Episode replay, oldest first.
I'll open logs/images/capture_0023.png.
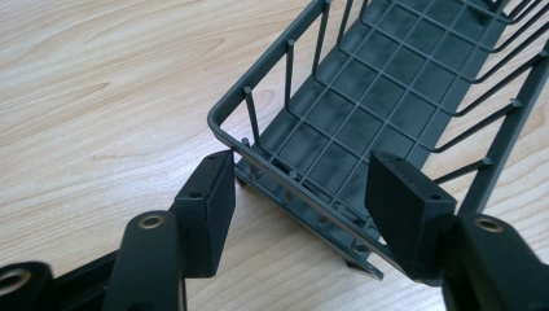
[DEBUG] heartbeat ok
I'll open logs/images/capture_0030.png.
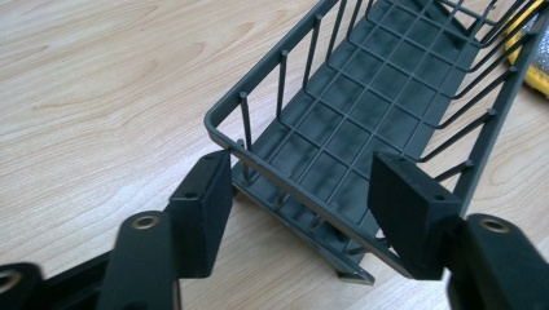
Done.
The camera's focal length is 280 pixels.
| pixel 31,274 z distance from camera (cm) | 5.4 |
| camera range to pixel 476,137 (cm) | 22.1 |
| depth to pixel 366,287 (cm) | 17.7 |
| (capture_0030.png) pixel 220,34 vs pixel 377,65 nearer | pixel 377,65 |
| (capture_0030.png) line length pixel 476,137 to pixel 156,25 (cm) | 28.9 |
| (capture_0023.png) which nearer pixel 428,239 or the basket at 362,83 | pixel 428,239 |
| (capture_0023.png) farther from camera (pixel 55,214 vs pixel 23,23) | pixel 23,23 |
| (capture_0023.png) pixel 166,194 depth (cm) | 19.4 |
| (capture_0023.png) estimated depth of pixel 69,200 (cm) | 19.3 |
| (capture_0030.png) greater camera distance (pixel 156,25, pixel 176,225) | pixel 156,25 |
